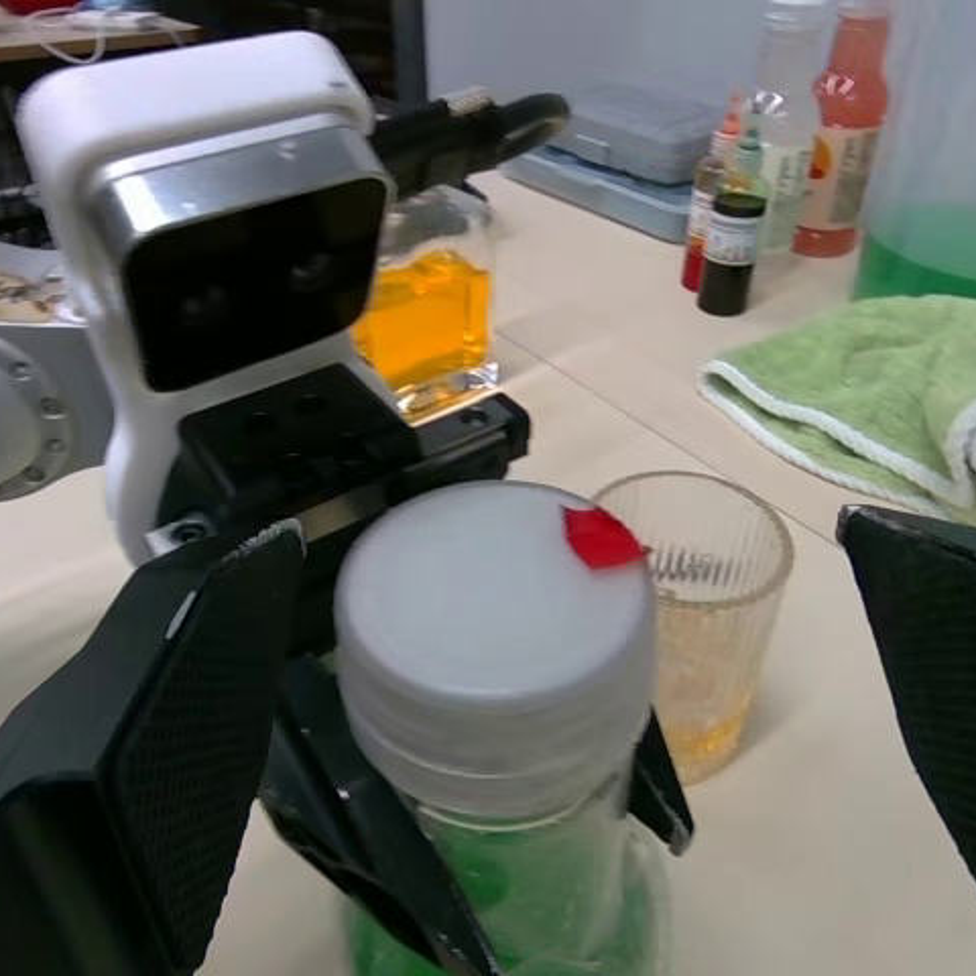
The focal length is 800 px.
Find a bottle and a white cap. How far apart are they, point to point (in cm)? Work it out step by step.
Bottle: pixel (850, 90), depth ≈ 61.2 cm
White cap: pixel (493, 659), depth ≈ 8.6 cm
Offset in the image plane ≈ 42.8 cm
Depth offset = 61.2 - 8.6 = 52.6 cm
Total distance = sqrt(offset in the image plane^2 + depth offset^2) = sqrt(42.8^2 + 52.6^2) = 67.8 cm
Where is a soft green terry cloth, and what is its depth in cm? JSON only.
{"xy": [950, 407], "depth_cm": 39.9}
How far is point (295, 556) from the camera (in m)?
0.088
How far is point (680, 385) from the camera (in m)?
0.522
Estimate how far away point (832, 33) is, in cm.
60.3
